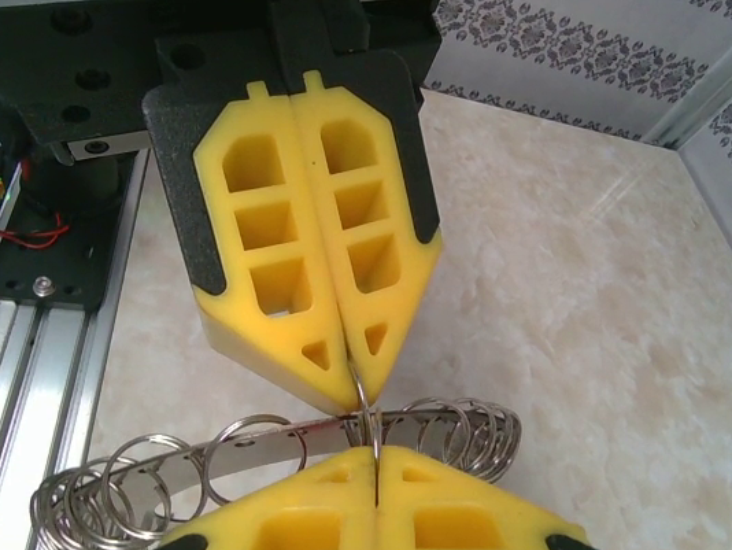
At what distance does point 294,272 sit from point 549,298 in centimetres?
46.4

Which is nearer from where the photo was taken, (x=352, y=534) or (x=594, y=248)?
(x=352, y=534)

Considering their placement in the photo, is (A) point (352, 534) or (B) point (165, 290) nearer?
(A) point (352, 534)

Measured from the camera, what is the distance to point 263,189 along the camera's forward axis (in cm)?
10.2

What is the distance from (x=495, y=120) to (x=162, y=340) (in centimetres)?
48.9

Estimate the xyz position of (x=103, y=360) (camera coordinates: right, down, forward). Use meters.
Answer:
(-0.175, 0.057, 0.361)

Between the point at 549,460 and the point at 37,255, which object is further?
the point at 549,460

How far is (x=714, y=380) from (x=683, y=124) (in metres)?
0.454

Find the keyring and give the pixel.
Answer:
(265, 432)

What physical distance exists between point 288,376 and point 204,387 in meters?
0.287

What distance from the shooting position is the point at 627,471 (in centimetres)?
44.6

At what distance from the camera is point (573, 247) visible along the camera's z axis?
584mm

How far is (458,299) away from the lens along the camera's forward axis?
49.0 cm

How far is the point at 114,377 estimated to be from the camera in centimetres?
35.5

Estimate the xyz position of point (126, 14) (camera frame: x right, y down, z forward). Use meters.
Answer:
(-0.044, -0.048, 0.099)

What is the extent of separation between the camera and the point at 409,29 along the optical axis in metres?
0.143

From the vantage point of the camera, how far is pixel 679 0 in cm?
66.4

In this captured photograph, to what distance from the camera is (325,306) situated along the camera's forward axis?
10.5 cm
